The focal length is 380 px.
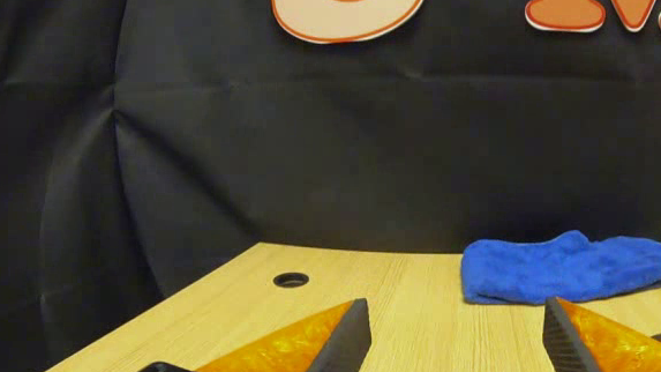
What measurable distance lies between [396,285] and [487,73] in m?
0.38

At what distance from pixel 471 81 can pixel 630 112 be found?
248mm

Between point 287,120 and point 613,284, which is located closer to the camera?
point 613,284

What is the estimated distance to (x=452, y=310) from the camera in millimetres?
426

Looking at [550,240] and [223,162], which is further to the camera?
[223,162]

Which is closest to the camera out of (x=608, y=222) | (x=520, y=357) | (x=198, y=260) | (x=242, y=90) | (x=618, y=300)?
(x=520, y=357)

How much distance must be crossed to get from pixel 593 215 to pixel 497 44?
0.34 metres

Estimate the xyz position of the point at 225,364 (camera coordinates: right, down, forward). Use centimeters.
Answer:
(-3.9, 6.3, 10.3)

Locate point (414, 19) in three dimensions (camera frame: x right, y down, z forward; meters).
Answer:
(0.109, -0.276, 0.479)

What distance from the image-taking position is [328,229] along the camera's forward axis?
2.155 ft

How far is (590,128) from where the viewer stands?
427 millimetres

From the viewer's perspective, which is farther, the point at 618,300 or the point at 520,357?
the point at 618,300

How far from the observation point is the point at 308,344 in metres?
0.12

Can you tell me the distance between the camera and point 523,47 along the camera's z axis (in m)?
0.43

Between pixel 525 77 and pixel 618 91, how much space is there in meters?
0.14

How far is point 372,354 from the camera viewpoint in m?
0.36

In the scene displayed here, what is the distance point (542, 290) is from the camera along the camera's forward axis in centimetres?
39.3

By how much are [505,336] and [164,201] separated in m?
0.65

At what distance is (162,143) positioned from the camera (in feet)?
2.17

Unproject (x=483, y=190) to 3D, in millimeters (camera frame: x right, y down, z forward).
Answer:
(234, 9, 532)

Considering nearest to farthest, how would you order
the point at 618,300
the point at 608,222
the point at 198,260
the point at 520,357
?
the point at 520,357 < the point at 618,300 < the point at 608,222 < the point at 198,260

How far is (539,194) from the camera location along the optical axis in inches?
19.62

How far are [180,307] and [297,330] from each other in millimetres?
425
